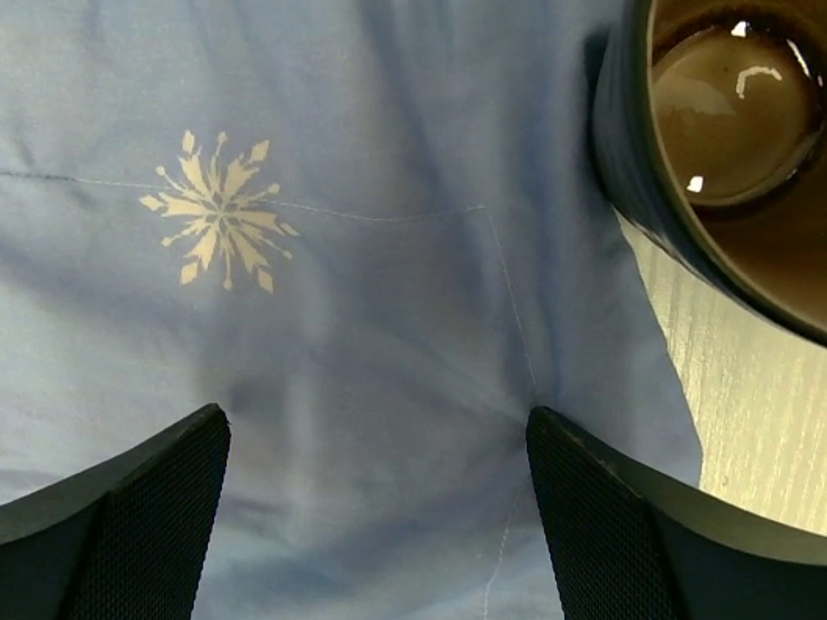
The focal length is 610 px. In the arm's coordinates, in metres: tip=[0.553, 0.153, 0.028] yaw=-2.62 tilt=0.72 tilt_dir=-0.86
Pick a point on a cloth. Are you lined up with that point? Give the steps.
Cloth: at (305, 203)
Going straight down, the gripper lands at: (375, 419)
Error right in the image: about -0.016 m
Error up in the image: about 0.052 m
Image right, in the arm's axes = (cos(yaw), sin(yaw)) = (cos(-2.62), sin(-2.62)) = (-0.867, -0.498)
Image up, in the arm's axes = (-sin(yaw), cos(yaw)) = (0.498, -0.867)
Move = error right * image right + error up * image up = -0.016 * (-0.867, -0.498) + 0.052 * (0.498, -0.867) = (0.040, -0.037) m
Target = tip + move = (0.553, 0.153) + (0.040, -0.037) = (0.593, 0.116) m
Distance to move = sqrt(0.040^2 + (-0.037)^2) = 0.054 m
Lined up (within 0.02 m)? 0.054 >= 0.02, so no
